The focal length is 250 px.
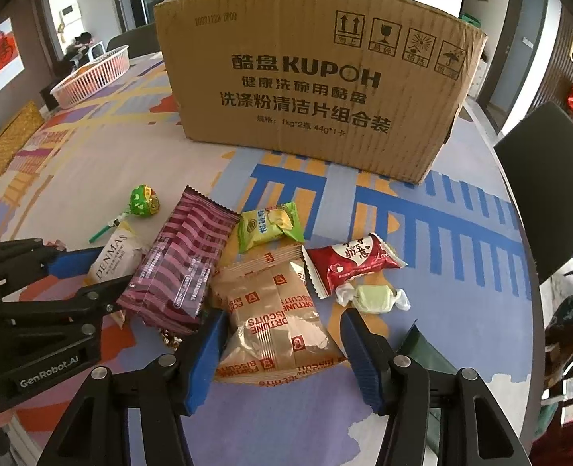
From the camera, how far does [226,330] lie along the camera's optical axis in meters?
0.108

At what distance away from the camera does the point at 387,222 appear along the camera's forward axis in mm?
177

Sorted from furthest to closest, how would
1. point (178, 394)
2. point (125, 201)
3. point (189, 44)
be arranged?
point (125, 201)
point (189, 44)
point (178, 394)

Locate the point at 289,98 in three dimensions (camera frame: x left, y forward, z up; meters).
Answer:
(-0.002, 0.162, 0.099)

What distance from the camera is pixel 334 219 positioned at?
178 millimetres

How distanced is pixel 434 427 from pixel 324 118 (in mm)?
222

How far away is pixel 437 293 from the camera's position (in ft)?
0.476

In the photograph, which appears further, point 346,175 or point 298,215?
point 346,175

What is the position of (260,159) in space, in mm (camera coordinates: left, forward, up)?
(23, 213, 66)

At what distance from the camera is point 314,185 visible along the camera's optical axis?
195mm

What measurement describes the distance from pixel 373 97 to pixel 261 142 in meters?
0.105

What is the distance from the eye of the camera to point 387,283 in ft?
0.492

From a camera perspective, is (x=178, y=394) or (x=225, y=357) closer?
(x=178, y=394)

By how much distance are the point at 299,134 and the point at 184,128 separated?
0.116 metres

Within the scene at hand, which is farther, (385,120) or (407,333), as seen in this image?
(385,120)

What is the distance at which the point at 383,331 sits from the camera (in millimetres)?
133

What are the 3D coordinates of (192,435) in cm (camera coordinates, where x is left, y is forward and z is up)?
(5.5, 9.8, -11.6)

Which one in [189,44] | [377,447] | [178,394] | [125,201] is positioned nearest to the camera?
[178,394]

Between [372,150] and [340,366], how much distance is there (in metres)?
0.158

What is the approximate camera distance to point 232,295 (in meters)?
0.118

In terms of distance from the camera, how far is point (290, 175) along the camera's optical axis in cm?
20.1

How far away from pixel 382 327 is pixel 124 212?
0.689ft

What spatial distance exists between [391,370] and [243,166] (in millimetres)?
190
